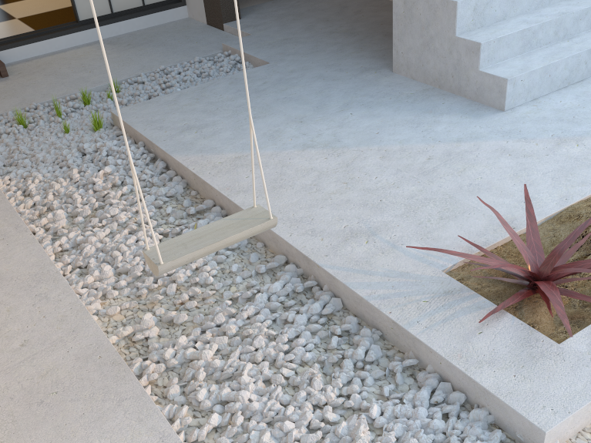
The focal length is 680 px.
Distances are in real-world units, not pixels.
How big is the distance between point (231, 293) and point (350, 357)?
2.10 ft

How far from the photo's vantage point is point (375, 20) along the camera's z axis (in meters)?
5.56

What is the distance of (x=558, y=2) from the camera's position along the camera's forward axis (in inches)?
170

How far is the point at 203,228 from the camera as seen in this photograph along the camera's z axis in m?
2.37

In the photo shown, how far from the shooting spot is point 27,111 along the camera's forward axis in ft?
15.4

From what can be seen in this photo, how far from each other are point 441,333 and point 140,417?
3.39ft

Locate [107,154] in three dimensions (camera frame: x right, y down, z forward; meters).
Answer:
(-1.09, -0.39, 4.00)

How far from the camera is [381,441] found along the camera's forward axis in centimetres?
201

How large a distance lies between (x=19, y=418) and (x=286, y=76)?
3.04m

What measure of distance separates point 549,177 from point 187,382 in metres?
1.89

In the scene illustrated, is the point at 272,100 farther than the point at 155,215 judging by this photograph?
Yes

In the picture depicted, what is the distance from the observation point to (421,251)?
8.92ft

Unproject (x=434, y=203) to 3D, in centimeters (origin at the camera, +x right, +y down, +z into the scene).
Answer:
(61, -8, 303)

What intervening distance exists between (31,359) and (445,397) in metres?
1.48

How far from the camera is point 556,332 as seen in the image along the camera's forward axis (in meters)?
2.28

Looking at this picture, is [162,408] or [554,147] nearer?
[162,408]

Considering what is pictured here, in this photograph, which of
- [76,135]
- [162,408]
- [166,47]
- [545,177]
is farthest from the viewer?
[166,47]

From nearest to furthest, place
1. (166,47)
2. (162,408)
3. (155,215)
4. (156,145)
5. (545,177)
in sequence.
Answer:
(162,408) < (545,177) < (155,215) < (156,145) < (166,47)

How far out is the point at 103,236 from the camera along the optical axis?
3.20 metres

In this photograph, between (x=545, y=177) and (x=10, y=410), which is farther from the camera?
(x=545, y=177)

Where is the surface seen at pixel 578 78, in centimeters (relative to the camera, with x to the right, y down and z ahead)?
(165, -83, 408)

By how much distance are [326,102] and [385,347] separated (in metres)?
2.11

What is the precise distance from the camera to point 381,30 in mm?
5319
